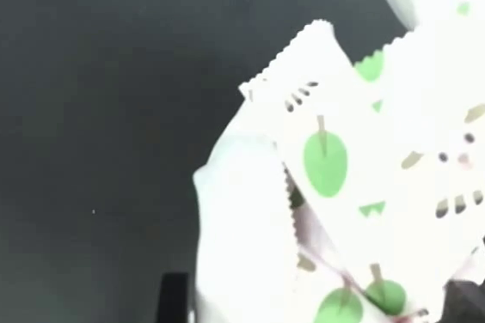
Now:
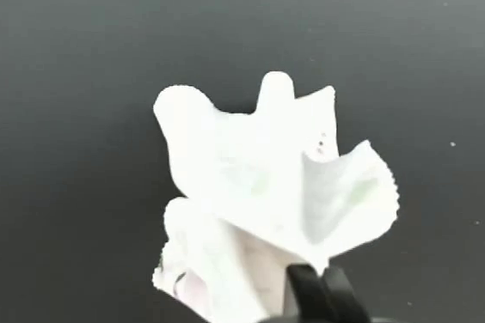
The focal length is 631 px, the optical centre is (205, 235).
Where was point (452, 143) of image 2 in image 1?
out of view
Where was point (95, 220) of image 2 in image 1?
out of view
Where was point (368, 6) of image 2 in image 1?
out of view
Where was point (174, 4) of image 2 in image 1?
out of view
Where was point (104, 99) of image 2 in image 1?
out of view
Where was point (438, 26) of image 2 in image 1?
out of view
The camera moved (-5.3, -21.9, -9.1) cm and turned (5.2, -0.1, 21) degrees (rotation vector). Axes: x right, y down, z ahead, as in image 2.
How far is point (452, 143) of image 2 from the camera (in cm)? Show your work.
In image 1: out of view, so can't triangulate
Depth by eye ≈ 41.4 cm
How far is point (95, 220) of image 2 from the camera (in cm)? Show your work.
In image 1: out of view, so can't triangulate
Depth by eye ≈ 41.2 cm
